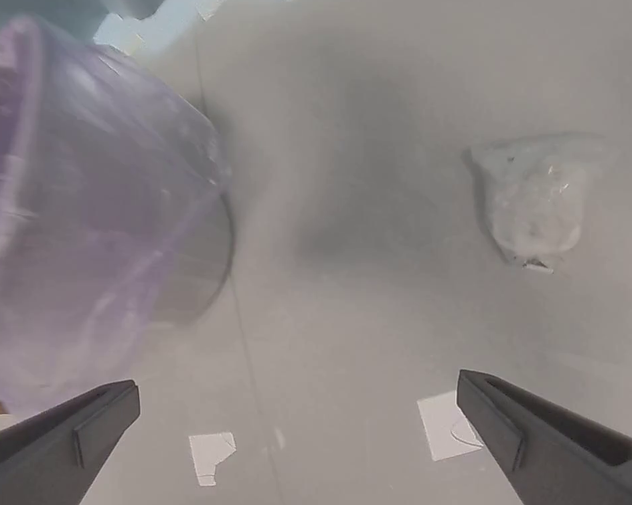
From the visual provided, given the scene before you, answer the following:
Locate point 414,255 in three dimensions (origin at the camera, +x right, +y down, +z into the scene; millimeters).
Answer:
(86, 4, 298)

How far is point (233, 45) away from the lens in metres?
0.394

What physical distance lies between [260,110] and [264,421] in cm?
32.5

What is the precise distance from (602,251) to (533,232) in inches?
3.21

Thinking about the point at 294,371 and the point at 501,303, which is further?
the point at 294,371

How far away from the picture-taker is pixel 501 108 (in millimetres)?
293

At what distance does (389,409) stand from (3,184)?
0.305 meters

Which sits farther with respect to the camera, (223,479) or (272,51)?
(272,51)

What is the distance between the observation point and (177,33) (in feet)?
1.412

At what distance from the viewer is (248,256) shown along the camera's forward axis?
0.341 m

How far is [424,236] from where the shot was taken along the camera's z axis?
298 mm

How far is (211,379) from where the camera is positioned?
13.06 inches

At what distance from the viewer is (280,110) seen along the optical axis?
0.358m

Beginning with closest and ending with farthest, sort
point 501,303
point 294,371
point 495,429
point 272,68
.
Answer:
point 495,429
point 501,303
point 294,371
point 272,68

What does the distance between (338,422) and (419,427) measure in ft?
0.229

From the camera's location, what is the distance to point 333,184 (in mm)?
328

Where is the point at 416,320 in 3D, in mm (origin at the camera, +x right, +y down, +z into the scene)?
(86, 59, 289)

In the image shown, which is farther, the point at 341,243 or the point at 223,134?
the point at 223,134

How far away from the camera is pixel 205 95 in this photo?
15.42 inches

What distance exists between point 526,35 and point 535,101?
0.282 ft

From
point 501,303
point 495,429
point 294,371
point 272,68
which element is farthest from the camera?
point 272,68

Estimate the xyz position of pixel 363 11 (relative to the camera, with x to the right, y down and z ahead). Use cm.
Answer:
(6.0, -28.4, 35.1)

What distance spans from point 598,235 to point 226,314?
354 mm
